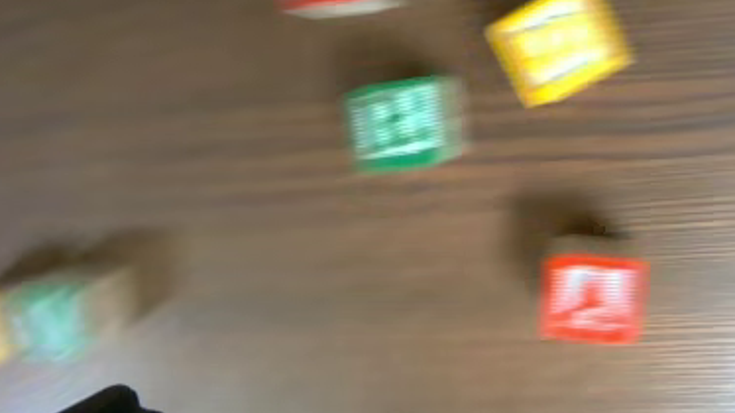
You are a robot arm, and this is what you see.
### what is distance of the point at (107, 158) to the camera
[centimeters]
30.2 cm.

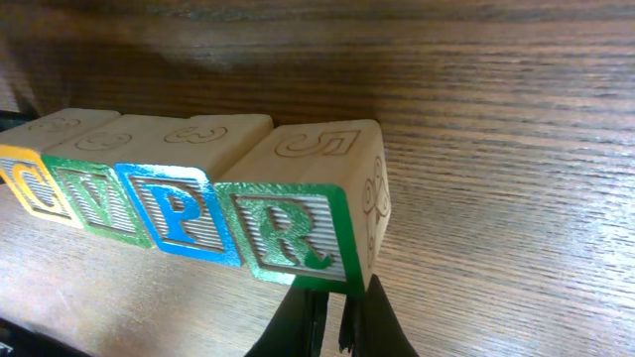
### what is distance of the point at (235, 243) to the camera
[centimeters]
7.6 cm.

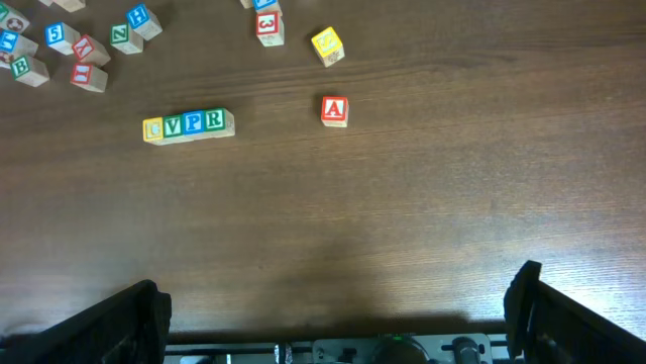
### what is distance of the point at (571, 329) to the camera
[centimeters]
6.9 cm.

